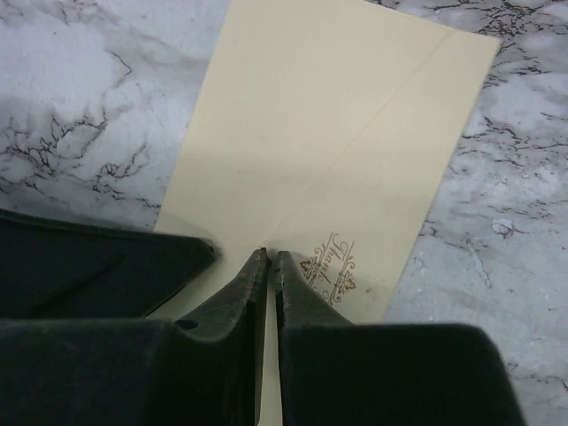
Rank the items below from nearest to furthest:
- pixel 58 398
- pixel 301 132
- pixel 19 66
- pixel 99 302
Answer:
pixel 58 398 < pixel 99 302 < pixel 301 132 < pixel 19 66

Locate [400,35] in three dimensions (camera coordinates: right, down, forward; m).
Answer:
(0.046, -0.073, 0.140)

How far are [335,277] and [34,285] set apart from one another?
11.4cm

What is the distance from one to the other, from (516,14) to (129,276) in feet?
0.594

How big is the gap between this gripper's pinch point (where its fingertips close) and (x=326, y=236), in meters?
0.025

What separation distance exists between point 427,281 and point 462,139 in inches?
2.35

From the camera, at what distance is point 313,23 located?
14.5 cm

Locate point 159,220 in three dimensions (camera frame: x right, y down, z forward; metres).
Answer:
(-0.060, 0.002, 0.164)

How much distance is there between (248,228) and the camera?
0.156 m

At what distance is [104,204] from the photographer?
16.8 centimetres

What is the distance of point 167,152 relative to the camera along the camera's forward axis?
0.527ft

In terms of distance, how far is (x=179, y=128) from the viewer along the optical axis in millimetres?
159

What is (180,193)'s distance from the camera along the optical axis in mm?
161

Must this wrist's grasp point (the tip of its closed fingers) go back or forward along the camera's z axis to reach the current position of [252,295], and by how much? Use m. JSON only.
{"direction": "back", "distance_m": 0.051}

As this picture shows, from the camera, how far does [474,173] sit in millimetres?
139

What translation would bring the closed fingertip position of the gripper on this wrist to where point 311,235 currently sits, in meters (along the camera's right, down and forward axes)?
(0.017, -0.011, 0.003)

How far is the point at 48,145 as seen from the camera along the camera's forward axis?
0.171 metres

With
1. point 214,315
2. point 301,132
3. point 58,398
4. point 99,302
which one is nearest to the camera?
point 58,398

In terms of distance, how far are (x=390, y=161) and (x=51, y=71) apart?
0.167m

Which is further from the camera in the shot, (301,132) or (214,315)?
(301,132)

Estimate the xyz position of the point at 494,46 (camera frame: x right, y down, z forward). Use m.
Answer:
(0.081, -0.066, 0.134)

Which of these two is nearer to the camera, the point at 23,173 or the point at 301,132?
the point at 301,132

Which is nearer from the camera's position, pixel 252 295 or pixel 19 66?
pixel 252 295

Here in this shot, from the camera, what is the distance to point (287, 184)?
0.499ft

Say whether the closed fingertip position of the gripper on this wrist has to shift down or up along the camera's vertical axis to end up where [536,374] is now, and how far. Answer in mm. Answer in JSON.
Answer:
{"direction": "down", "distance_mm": 45}

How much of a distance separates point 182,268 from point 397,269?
9.0 centimetres

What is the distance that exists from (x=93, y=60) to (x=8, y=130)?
5.9 cm
